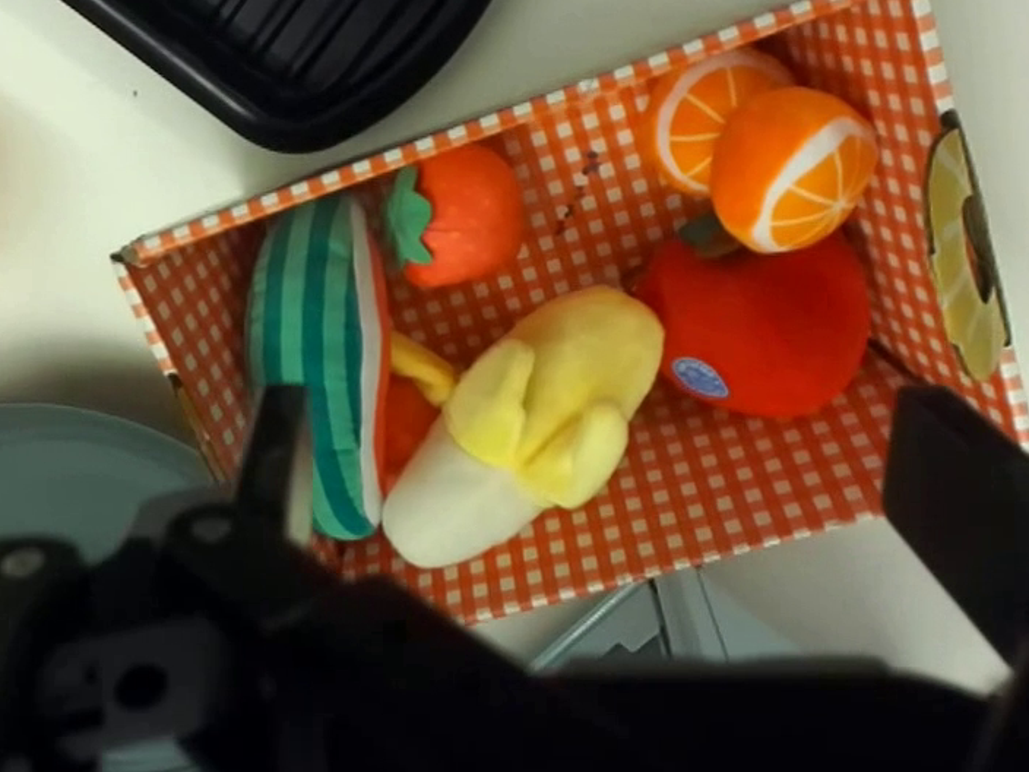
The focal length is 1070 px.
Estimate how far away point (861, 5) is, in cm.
33.6
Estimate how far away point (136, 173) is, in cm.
44.9
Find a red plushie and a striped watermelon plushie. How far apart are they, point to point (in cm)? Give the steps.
Red plushie: pixel (769, 334), depth ≈ 36.7 cm
Striped watermelon plushie: pixel (312, 325), depth ≈ 37.9 cm
Offset in the image plane ≈ 15.8 cm
Depth offset = 37.9 - 36.7 = 1.2 cm
Distance = √(offset in the image plane² + depth offset²) = √(15.8² + 1.2²) = 15.8 cm
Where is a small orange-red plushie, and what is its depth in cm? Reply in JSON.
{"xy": [475, 209], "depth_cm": 39.0}
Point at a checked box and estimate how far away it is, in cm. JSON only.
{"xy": [721, 484], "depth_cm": 40.2}
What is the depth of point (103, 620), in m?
0.11
